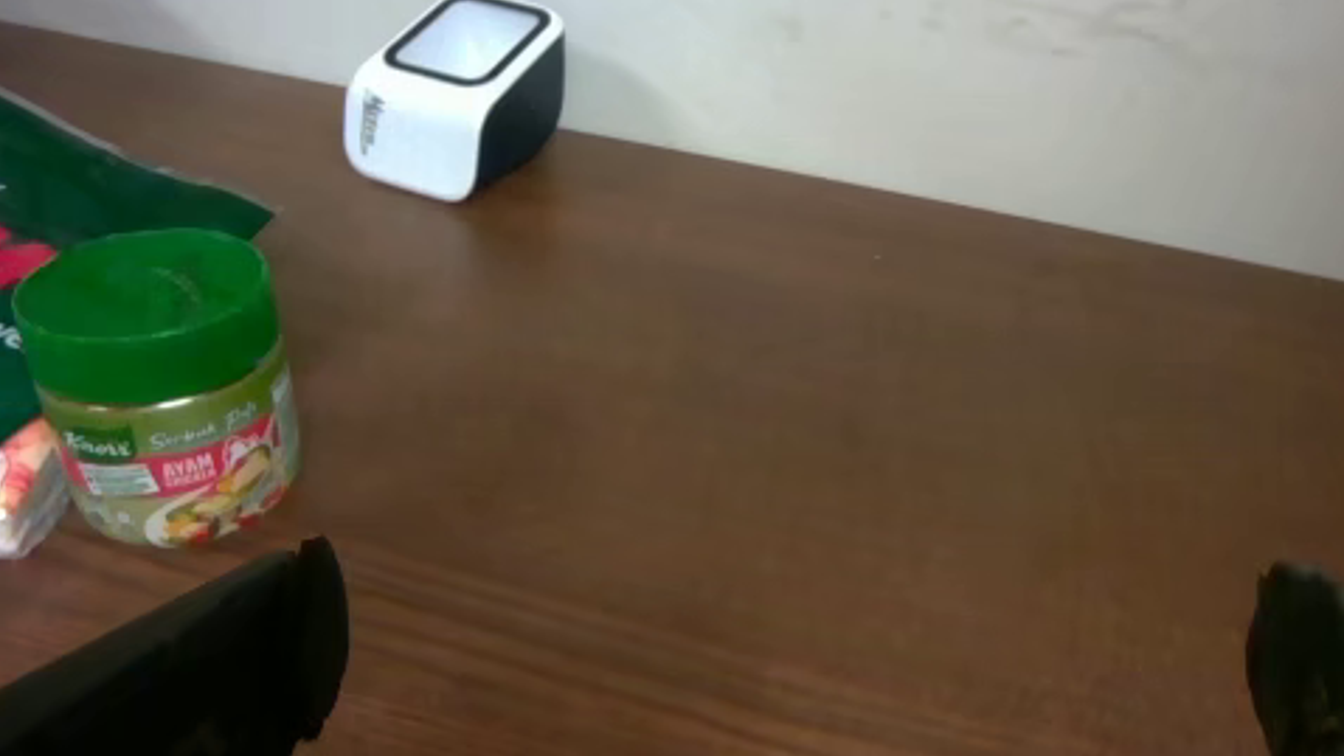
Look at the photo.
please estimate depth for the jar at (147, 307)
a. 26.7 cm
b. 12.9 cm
a

